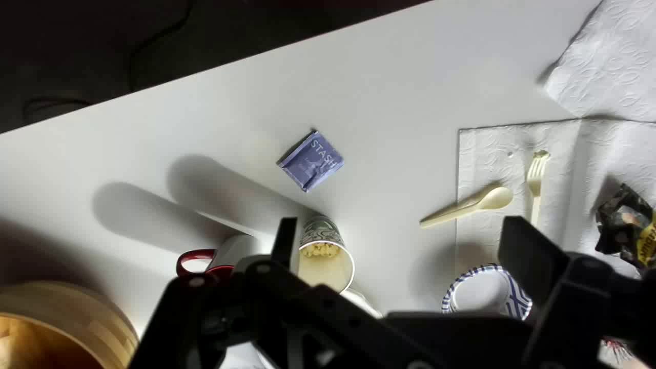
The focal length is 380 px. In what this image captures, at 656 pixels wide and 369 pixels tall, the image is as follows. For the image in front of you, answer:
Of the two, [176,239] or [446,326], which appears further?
[176,239]

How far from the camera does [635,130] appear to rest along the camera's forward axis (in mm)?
552

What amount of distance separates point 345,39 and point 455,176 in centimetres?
25.8

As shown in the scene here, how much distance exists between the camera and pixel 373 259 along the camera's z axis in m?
0.61

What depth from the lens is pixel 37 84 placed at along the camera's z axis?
1.29m

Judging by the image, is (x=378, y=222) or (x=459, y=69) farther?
(x=378, y=222)

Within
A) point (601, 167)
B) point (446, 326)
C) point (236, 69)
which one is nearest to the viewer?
point (446, 326)

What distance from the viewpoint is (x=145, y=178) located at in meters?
0.56

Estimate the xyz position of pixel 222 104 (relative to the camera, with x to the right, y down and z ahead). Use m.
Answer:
(-0.152, -0.116, 0.527)

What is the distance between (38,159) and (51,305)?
0.693 ft

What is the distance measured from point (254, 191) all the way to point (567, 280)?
0.50 meters

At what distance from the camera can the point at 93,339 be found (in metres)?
0.49

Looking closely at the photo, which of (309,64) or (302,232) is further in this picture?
(302,232)

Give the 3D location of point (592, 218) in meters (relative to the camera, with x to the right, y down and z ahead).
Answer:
(0.402, 0.049, 0.578)

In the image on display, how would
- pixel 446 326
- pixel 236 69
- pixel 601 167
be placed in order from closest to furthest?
pixel 446 326 → pixel 236 69 → pixel 601 167

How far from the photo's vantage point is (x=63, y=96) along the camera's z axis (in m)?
1.30

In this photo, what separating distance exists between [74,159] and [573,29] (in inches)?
28.41

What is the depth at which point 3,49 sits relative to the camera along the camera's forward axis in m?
1.25

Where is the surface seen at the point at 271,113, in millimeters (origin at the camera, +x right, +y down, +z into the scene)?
(-84, -105, 533)

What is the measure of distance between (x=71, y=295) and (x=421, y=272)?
1.710 feet

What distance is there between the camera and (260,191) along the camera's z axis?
57.1 cm

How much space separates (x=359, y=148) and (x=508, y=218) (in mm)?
407

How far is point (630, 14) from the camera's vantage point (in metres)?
0.50
